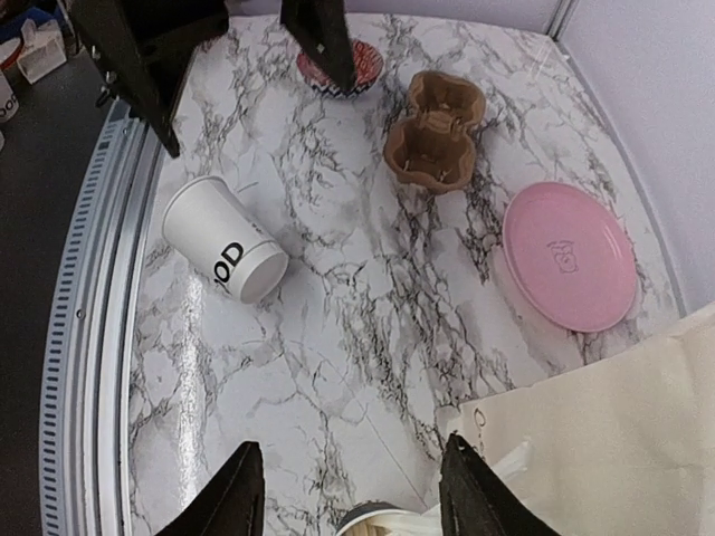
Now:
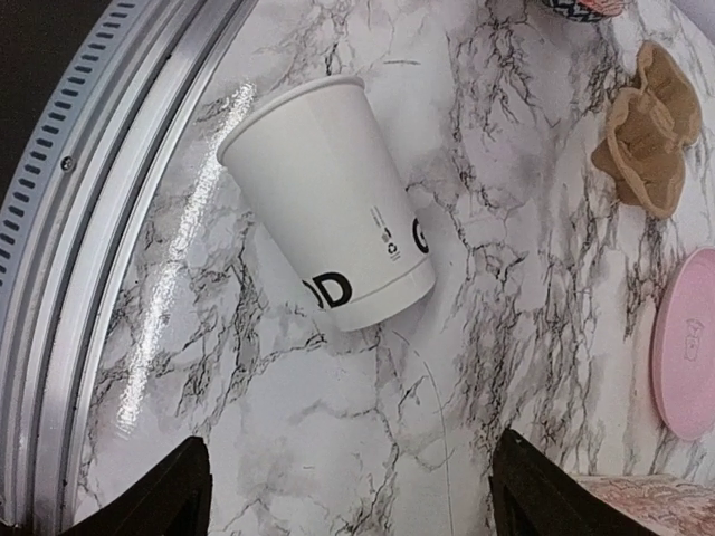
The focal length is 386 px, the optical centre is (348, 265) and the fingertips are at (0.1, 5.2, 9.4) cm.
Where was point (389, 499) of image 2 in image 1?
[335, 454]
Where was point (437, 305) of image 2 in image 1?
[312, 316]
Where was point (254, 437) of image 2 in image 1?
[229, 434]
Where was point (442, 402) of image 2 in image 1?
[342, 374]
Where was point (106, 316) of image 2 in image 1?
[126, 392]
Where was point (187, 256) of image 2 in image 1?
[161, 340]
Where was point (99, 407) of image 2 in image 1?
[133, 449]
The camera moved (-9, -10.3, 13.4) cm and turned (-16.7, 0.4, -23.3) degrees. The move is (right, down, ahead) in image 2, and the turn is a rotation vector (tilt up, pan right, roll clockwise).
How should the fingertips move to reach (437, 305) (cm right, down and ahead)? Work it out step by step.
In image 1: (312, 316)
Lens distortion: small
With the camera's turn undone = (312, 316) rotated by (16.7, -0.4, 23.3) degrees = (314, 186)
Parallax in x = 314 - 437 = -123 px
Pixels from centre = 314 - 348 = -34 px
Depth = (focal length * move right - pixels from centre * move ahead) / parallax = (386 * (-9) - (-34) * 13.4) / (-123) = (-3474 - (-455.6)) / (-123) = -3018.4 / (-123) = 24.5 cm
Right of the camera ~ 5.8 cm
Down from the camera ~ 2.6 cm
Offset = (right, down, depth) - fingertips = (5.8, 2.6, 24.5) - (0.1, 5.2, 9.4) = (5.7, -2.6, 15.1) cm
Between the fingers? no
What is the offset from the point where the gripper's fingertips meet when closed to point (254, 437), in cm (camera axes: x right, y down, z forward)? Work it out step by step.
In image 1: (229, 434)
Lens distortion: significant, but it mostly cancels in the depth
With the camera's turn undone = (229, 434) rotated by (16.7, -0.4, 23.3) degrees = (201, 259)
Parallax in y = 259 - 437 = -178 px
Pixels from centre = 259 - 265 = -6 px
Depth = (focal length * move down - pixels from centre * move ahead) / parallax = (386 * (-10.3) - (-6) * 13.4) / (-178) = (-3975.8 - (-80.4)) / (-178) = -3895.4 / (-178) = 21.9 cm
Right of the camera ~ -5.9 cm
Down from the camera ~ 10.7 cm
Offset = (right, down, depth) - fingertips = (-5.9, 10.7, 21.9) - (0.1, 5.2, 9.4) = (-6.0, 5.5, 12.5) cm
Between the fingers? no
